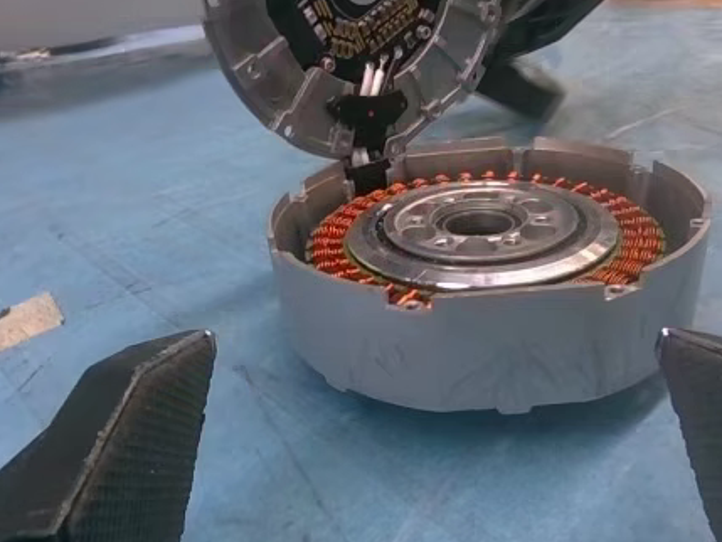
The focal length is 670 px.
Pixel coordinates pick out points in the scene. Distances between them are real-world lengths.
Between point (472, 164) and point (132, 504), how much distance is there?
14.2 centimetres

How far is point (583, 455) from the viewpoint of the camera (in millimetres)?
121

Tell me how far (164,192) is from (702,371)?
229mm

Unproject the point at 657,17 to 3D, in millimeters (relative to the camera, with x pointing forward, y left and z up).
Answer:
(557, -245, 210)

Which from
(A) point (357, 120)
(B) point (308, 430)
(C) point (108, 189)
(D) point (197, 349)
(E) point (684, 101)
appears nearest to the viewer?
(D) point (197, 349)

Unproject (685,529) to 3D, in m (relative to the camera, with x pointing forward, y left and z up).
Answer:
(0.104, -0.053, -0.042)

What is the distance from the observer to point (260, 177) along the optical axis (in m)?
0.282

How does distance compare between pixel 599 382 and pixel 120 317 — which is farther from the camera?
pixel 120 317

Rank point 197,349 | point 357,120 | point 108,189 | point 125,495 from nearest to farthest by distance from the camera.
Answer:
point 125,495, point 197,349, point 357,120, point 108,189

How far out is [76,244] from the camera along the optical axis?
0.771 ft

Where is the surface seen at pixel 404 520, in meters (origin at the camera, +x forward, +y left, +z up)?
(0.111, -0.008, -0.043)

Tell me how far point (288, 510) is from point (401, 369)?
32mm

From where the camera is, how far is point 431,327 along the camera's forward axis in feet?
0.368

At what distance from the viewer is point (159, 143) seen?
1.129ft

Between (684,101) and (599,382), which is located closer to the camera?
(599,382)

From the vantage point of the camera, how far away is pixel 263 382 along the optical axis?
0.151 metres

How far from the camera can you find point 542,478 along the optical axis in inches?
4.61

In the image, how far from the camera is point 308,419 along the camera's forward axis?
138 millimetres

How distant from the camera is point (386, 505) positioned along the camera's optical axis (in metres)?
0.115

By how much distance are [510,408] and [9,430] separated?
10.8 cm

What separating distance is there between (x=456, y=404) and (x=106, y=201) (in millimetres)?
203

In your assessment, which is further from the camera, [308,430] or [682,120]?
[682,120]

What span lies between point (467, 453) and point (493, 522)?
0.056 ft
